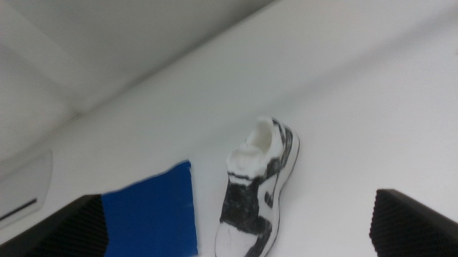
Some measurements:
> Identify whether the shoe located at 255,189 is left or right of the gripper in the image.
right
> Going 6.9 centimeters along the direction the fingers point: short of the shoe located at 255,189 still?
Yes.
